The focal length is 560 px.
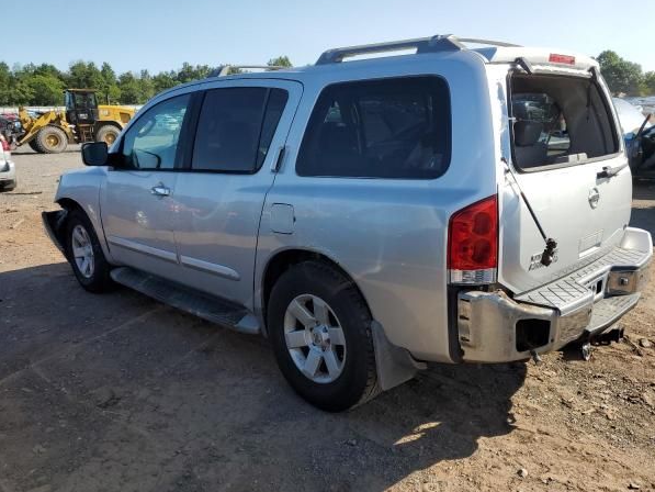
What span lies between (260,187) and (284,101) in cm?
53

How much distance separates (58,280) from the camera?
588 cm

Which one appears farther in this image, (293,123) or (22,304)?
(22,304)

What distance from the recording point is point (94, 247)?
16.8ft

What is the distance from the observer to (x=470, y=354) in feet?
8.45

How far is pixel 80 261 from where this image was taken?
5478mm

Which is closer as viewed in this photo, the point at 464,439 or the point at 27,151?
the point at 464,439

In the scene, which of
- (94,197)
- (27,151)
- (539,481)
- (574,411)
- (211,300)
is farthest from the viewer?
(27,151)

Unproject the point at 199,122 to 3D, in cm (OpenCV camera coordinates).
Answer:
(-91, -87, 395)

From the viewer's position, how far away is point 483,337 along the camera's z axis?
8.17ft

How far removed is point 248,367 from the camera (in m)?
3.83

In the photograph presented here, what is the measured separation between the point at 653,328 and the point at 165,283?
12.4 ft

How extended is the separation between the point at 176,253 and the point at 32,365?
1247 mm

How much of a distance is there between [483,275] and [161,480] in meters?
1.79

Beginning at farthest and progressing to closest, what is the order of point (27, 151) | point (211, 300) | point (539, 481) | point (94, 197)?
point (27, 151)
point (94, 197)
point (211, 300)
point (539, 481)

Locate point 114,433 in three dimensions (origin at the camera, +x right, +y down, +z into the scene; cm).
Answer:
(-116, 102, 306)

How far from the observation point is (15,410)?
3.33 metres

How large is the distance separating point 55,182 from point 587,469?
13.9 metres

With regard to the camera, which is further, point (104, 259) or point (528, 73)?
point (104, 259)

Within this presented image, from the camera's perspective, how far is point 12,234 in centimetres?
820

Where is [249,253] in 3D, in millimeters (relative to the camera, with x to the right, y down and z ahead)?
(-472, 43, 3390)

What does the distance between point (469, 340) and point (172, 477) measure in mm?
1549

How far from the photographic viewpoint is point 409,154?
2720 millimetres
